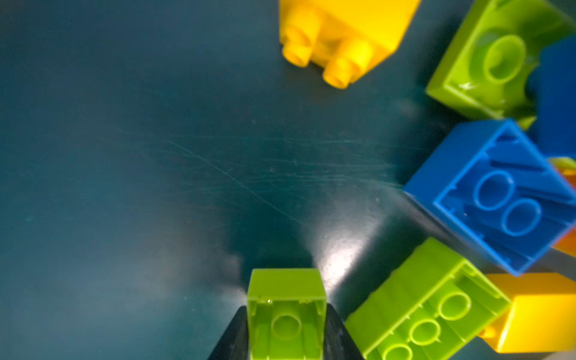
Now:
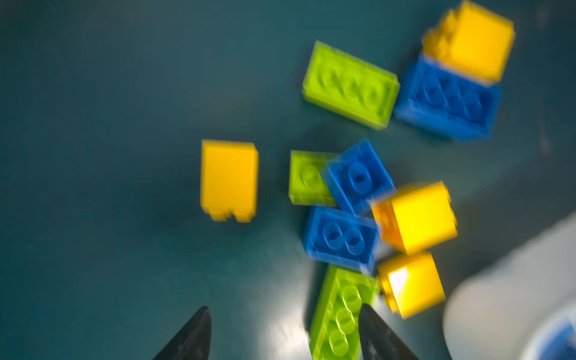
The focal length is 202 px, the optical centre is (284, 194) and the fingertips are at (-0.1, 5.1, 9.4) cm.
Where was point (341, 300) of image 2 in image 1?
[432, 307]
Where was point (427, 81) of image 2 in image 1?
out of view
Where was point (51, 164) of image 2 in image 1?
out of view
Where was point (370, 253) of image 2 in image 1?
[533, 255]
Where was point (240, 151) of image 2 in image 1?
out of view
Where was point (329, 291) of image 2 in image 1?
[425, 287]
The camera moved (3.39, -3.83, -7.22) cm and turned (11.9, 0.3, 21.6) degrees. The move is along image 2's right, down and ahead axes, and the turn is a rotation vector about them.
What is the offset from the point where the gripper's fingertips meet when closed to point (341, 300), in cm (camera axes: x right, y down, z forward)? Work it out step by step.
Match in image 1: (432, 307)
Lens distortion: small
With the camera's turn undone = (432, 307) rotated by (-11.9, -0.3, -21.6) degrees = (491, 294)
Parallax in x = 491 − 341 = 150 px
Pixels from centre = 491 − 284 = 207 px
Depth = (focal length × move right − pixels from centre × move ahead) ÷ parallax = (202 × 3.39 − 207 × (-7.22)) ÷ 150 = (684.78 − (-1494.54)) ÷ 150 = 2179.32 ÷ 150 = 14.5 cm
Right of the camera ≈ 4.0 cm
Down from the camera ≈ 7.1 cm
Offset = (right, down, depth) − fingertips = (4.0, 7.1, 14.5) − (-0.1, 5.1, 9.4) = (4.1, 2.0, 5.1) cm
Is that point where the fingertips would close? no
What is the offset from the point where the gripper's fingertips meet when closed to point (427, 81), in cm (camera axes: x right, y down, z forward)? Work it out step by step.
Match in image 1: out of view, so can't triangulate
Depth ≈ 14.0 cm
Right of the camera ≈ 9.9 cm
Down from the camera ≈ -7.4 cm
Offset = (right, down, depth) − fingertips = (9.9, -7.4, 14.0) − (-0.1, 5.1, 9.4) = (10.0, -12.5, 4.6) cm
Is that point where the fingertips would close? no
